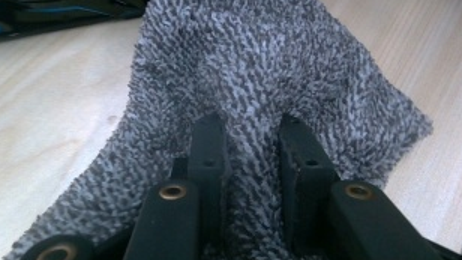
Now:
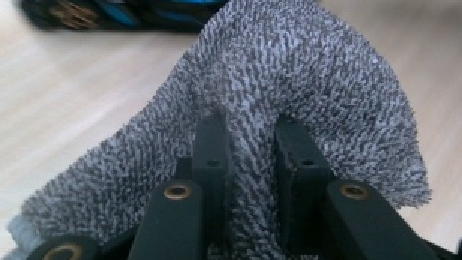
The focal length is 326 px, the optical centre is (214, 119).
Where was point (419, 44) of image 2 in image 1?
out of view
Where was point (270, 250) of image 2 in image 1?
moved
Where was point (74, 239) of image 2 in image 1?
on the gripper
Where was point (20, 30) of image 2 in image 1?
out of view
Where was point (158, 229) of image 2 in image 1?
on the gripper
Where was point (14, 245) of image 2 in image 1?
out of view
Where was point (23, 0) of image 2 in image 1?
out of view
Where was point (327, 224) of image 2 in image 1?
on the gripper
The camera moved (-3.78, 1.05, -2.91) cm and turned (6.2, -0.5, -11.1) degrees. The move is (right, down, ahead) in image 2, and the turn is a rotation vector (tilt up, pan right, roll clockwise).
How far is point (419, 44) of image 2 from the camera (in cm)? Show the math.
In image 1: out of view, so can't triangulate
Depth ≈ 19.4 cm
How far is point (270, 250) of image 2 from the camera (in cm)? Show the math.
In image 1: it moved, so can't triangulate
Depth ≈ 7.3 cm
